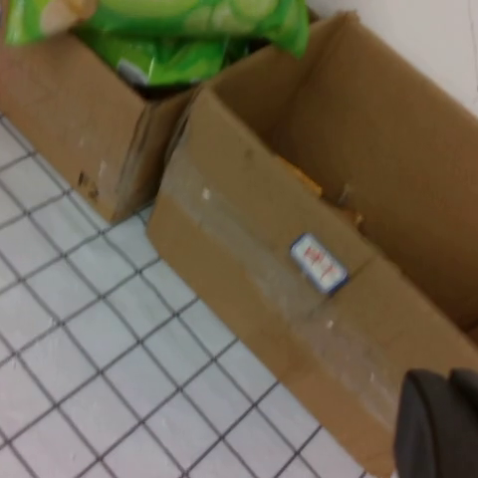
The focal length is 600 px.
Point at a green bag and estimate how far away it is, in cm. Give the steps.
Pixel: (277, 20)
Endpoints: (8, 27), (307, 27)
Size in the image = 307 − 8 = 299 px
True size ≈ 20.0 cm
Depth = focal length × true size ÷ size in the image = 600 × 20.0 ÷ 299 = 40.1 cm
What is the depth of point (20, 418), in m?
0.413
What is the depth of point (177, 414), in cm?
45.2
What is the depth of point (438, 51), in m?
0.477
